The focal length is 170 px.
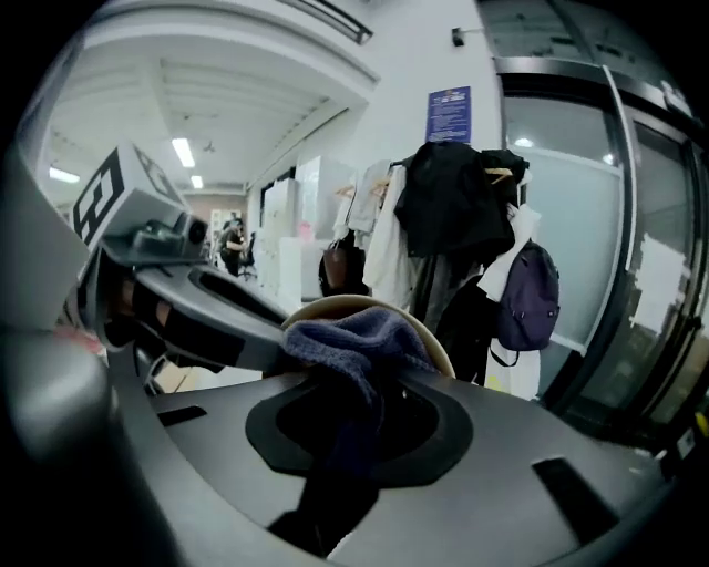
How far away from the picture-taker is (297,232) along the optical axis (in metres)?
1.556

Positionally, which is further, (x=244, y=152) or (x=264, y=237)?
(x=244, y=152)

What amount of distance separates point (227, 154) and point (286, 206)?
8.495 ft

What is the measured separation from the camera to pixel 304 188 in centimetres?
131.2

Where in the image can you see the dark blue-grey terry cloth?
(351, 334)

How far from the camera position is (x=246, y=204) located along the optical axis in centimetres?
386.4

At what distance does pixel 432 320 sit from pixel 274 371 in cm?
68.3

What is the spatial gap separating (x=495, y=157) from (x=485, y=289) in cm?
49.6

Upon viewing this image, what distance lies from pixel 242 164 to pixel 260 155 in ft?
2.069

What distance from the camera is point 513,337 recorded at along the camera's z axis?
1.409ft

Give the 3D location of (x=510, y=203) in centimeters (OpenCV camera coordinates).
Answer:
(49.9, -26.8, 42.7)

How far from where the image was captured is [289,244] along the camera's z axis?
4.346ft

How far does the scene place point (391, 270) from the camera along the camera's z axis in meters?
0.797

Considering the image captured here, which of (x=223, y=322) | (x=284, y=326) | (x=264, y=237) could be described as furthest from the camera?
(x=264, y=237)

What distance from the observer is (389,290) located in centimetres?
83.3

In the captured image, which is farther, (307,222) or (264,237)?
(264,237)

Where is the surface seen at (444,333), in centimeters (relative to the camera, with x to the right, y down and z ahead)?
(34.2, 21.6, 64.3)

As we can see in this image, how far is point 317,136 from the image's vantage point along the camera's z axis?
1656mm
